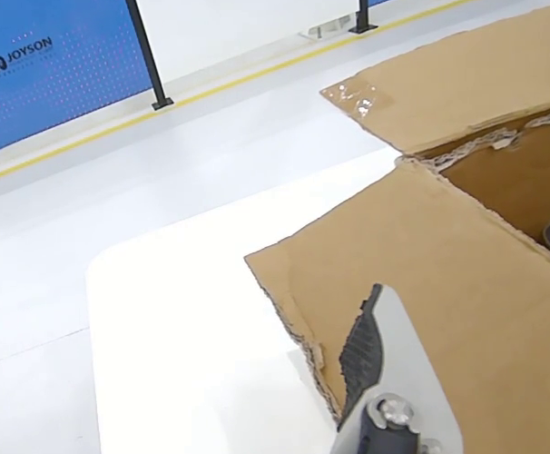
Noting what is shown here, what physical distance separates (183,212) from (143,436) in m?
1.510

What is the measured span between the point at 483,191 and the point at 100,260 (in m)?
0.395

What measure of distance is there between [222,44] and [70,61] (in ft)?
3.108

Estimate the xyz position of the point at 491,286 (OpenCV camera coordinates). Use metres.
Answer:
(0.097, 0.028, 0.231)

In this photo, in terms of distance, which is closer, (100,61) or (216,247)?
(216,247)

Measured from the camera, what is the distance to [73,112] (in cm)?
260.0

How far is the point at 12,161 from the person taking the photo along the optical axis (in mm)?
2532

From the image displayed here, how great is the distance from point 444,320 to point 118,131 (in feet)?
8.678

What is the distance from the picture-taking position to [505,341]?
0.213 metres

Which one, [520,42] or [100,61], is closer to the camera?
[520,42]

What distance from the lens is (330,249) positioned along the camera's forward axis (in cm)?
28.3

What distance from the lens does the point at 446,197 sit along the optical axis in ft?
0.891

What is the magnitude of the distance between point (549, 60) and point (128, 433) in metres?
0.424

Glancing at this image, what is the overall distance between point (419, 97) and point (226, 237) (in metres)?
0.254

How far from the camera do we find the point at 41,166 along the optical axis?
2.382 metres

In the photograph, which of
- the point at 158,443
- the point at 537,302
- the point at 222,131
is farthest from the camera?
the point at 222,131

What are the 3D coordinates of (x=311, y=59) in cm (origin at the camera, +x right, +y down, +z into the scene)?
(21.2, -102.8, 292.2)

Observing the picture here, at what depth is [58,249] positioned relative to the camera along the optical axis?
1723 millimetres

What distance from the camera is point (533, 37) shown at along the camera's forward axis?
0.401 metres

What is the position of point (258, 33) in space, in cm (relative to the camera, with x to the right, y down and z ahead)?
(-10.7, -120.1, 286.2)

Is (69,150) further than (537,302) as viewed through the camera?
Yes

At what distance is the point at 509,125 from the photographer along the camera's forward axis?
1.078ft

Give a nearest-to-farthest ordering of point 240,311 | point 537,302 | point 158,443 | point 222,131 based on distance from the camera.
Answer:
point 537,302 → point 158,443 → point 240,311 → point 222,131
